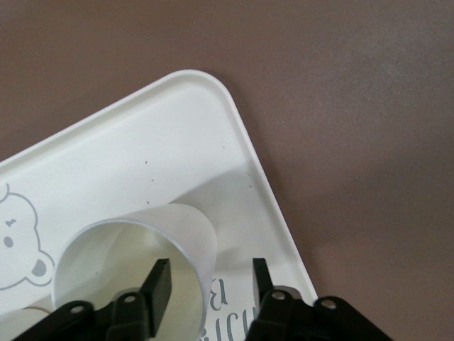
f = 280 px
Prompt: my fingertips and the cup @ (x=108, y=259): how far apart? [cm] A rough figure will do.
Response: 6

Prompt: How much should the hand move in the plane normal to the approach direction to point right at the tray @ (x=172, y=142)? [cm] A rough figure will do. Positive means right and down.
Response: (-3, -8)

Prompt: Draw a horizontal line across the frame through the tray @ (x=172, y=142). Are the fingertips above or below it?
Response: below

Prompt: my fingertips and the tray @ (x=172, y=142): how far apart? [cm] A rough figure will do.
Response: 9

